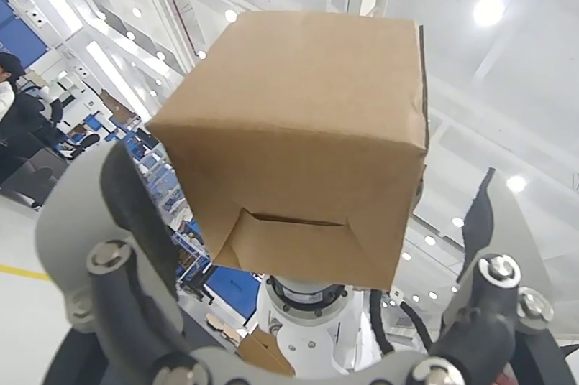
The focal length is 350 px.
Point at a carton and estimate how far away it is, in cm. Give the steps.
Position in the image: (303, 132)
Opposite edges: (150, 130), (426, 157)
Span in the image = √((426 − 150)² + (157 − 130)²) = 277 px
Physical span ≈ 7.6 cm
Depth = focal length × physical span / span in the image = 350 × 7.6 / 277 = 9.6 cm
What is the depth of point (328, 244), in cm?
12.2
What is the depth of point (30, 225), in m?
3.590
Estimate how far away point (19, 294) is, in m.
2.260
